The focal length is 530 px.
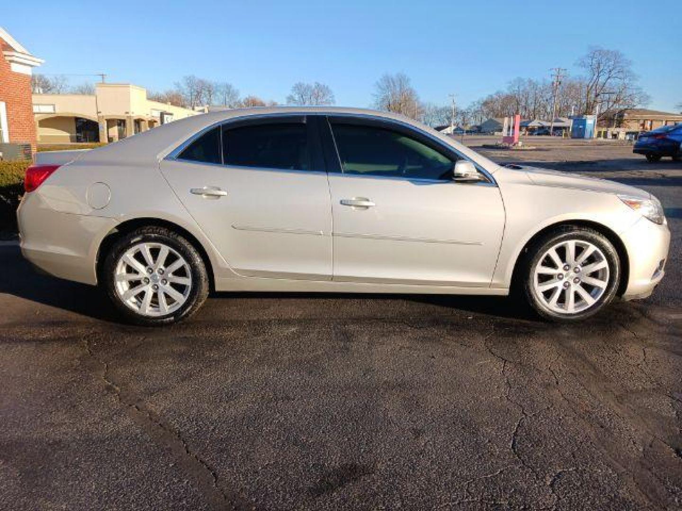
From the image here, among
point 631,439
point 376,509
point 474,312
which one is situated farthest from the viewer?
point 474,312

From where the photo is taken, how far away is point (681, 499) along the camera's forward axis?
2201 mm

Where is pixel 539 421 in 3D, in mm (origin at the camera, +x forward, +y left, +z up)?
(2803, -1052, -884)

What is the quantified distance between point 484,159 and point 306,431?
2.52 m

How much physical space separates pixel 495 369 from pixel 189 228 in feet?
7.86

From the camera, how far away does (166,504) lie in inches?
85.5

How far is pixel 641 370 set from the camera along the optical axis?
3396mm

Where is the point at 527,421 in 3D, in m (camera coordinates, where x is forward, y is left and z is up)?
(2.80, -0.99, -0.88)

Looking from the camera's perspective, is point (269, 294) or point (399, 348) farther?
point (269, 294)

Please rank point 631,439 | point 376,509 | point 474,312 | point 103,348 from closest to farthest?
point 376,509 → point 631,439 → point 103,348 → point 474,312

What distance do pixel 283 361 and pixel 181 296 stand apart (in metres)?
1.07

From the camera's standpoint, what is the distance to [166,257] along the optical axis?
4.02m

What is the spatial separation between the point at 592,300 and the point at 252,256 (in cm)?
265

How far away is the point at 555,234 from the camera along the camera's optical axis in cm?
400

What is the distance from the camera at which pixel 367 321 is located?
13.9 feet

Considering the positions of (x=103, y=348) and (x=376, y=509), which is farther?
(x=103, y=348)

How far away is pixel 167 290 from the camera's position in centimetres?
403

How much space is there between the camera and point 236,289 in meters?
4.14

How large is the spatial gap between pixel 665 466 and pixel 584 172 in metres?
17.1

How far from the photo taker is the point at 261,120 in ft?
13.6

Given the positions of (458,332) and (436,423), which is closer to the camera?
(436,423)

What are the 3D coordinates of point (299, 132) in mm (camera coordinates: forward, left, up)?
(4125, 324, 964)

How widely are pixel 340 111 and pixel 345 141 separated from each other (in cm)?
29
